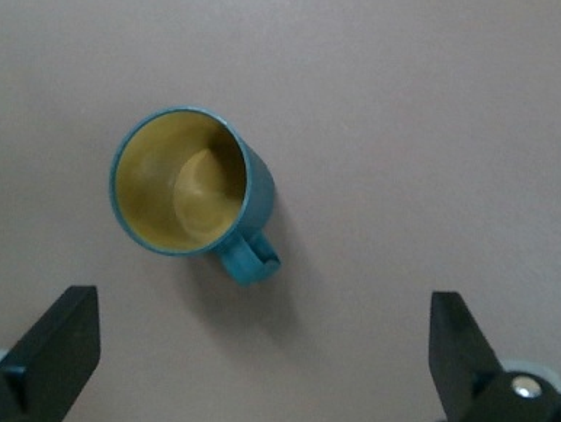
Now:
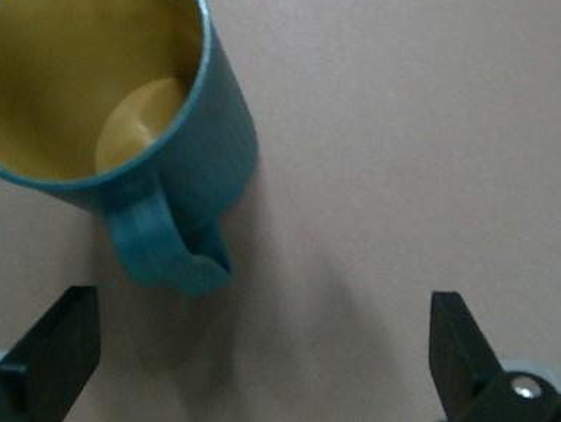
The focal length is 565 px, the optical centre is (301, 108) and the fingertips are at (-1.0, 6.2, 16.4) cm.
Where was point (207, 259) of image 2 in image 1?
[271, 262]
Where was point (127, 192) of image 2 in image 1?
[226, 244]
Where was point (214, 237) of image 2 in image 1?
[264, 243]
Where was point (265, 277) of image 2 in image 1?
[298, 257]
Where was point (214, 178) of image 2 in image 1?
[258, 213]
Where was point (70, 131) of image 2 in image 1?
[160, 203]
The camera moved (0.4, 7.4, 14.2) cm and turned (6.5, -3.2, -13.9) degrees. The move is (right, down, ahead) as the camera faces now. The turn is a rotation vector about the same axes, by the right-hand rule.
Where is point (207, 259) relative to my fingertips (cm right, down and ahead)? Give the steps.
Match in image 1: (271, 262)
Lens distortion: small
Corrected for the turn = (271, 262) rotated by (-6.5, 3.2, 13.9) degrees = (257, 324)
Shift in y = 324 - 259 = 65 px
Pixels from centre = 324 - 108 = 216 px
Depth = (focal length · move down - pixels from centre · move ahead) / shift = (565 · 7.4 - 216 · 14.2) / 65 = (4181 - 3067.2) / 65 = 1113.8 / 65 = 17.1 cm
Right of the camera = (x - centre x) · depth / focal length = (207 - 301) · 17.1 / 565 = -2.8 cm
Down from the camera = (y - centre y) · depth / focal length = (259 - 108) · 17.1 / 565 = 4.6 cm
From the fingertips = (right, down, depth) - fingertips = (-2.8, 4.6, 17.1) - (-1.0, 6.2, 16.4) = (-1.8, -1.6, 0.7) cm
Is that point where the fingertips would close? maybe
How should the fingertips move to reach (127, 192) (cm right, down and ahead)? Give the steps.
Match in image 1: (226, 244)
Lens distortion: small
Corrected for the turn = (226, 244) rotated by (-6.5, 3.2, 13.9) degrees = (217, 293)
Shift in y = 293 - 192 = 101 px
Pixels from centre = 293 - 108 = 185 px
Depth = (focal length · move down - pixels from centre · move ahead) / shift = (565 · 7.4 - 185 · 14.2) / 101 = (4181 - 2627) / 101 = 1554 / 101 = 15.4 cm
Right of the camera = (x - centre x) · depth / focal length = (127 - 301) · 15.4 / 565 = -4.7 cm
Down from the camera = (y - centre y) · depth / focal length = (192 - 108) · 15.4 / 565 = 2.3 cm
From the fingertips = (right, down, depth) - fingertips = (-4.7, 2.3, 15.4) - (-1.0, 6.2, 16.4) = (-3.7, -3.9, -1.0) cm
Is that point where the fingertips would close? no
